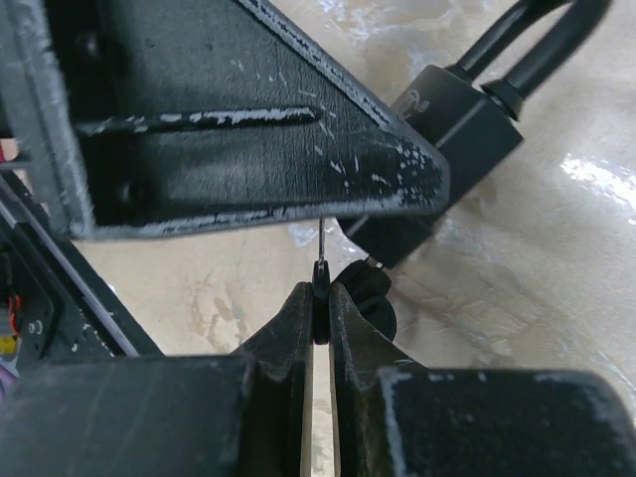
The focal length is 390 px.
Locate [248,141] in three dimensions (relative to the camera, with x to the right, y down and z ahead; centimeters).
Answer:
(-1.7, -2.3, 8.9)

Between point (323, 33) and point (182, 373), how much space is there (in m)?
0.212

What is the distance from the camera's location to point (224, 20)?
0.263 ft

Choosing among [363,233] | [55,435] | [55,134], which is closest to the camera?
[55,435]

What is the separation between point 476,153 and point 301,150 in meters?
0.042

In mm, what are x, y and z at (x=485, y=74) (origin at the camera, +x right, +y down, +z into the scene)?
(67, -72, 163)

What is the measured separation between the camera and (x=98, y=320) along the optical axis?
33.9 cm

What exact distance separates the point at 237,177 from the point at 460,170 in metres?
0.054

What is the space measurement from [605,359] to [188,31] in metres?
0.171

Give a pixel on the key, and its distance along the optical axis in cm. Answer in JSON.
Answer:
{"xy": [320, 283], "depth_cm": 13.4}

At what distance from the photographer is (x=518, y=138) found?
0.300ft

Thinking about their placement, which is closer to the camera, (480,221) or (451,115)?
(451,115)

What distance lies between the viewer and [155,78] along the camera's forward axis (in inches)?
3.31

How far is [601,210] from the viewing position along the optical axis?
14.3 centimetres

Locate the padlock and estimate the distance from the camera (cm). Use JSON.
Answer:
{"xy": [452, 123], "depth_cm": 9.1}

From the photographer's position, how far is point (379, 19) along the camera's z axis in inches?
7.41

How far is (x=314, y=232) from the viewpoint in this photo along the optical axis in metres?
0.212

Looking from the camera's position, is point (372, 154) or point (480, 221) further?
point (480, 221)

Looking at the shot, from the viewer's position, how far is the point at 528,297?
6.19 inches
